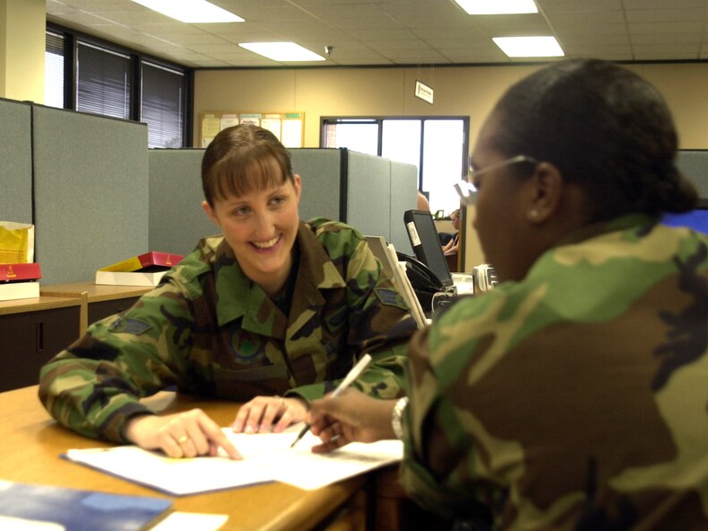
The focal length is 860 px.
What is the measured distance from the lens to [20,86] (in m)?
6.18

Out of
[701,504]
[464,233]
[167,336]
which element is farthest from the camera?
[464,233]

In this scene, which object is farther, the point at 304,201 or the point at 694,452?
the point at 304,201

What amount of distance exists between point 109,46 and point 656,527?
847 cm

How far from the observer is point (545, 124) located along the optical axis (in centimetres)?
75

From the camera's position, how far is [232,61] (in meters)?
9.47

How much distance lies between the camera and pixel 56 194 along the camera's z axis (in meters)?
3.16

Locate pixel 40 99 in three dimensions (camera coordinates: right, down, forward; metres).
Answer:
(-2.32, -1.23, 6.37)

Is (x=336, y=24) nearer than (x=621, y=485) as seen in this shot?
No

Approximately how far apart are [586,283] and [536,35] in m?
7.28

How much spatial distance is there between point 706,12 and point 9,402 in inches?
251

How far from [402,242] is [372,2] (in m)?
2.44

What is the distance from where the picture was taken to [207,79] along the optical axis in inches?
392

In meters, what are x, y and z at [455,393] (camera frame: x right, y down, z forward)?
(0.08, 0.11, 0.71)

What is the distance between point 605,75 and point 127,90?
336 inches

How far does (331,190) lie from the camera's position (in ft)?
12.2

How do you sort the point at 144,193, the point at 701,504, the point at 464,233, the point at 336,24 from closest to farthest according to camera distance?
the point at 701,504 < the point at 144,193 < the point at 336,24 < the point at 464,233

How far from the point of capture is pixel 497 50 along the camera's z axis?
8344 millimetres

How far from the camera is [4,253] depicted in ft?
8.73

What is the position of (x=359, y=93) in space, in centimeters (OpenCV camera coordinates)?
(6, -191, 955)

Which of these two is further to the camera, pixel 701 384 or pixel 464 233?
pixel 464 233

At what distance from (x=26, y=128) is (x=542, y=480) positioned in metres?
2.73

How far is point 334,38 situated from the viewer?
26.1 feet
